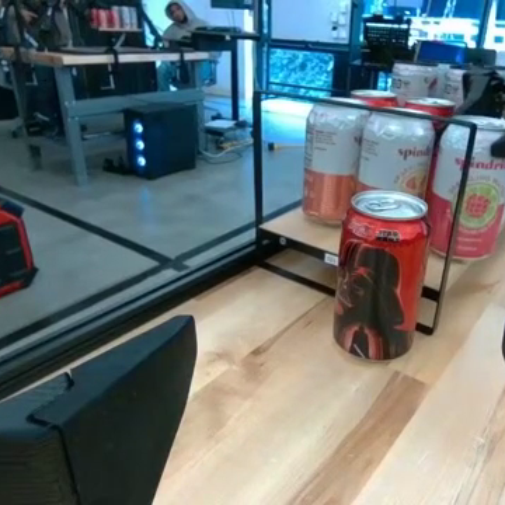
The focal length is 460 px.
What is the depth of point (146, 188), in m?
2.953
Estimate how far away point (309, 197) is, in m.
0.455
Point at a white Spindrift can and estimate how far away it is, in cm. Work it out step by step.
Location: (337, 121)
Endpoints: (318, 219), (342, 98)
Span in the image = sqrt((342 - 318)^2 + (219 - 98)^2) = 123 px
Actual span ≈ 11.7 cm
Depth = focal length * actual span / span in the image = 460 * 11.7 / 123 = 43.8 cm
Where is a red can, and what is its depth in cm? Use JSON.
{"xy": [383, 247], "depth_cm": 30.4}
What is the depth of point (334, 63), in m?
3.449
